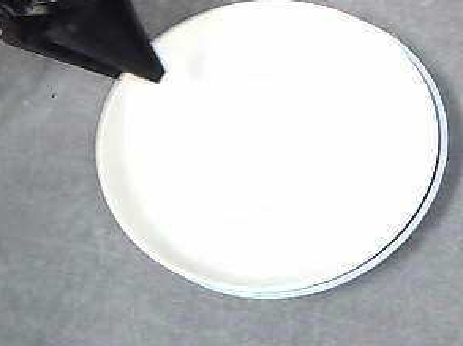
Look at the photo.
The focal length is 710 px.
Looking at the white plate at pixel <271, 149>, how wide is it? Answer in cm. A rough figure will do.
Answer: 22 cm.
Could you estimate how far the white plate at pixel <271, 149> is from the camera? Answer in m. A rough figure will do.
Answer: 0.45 m.
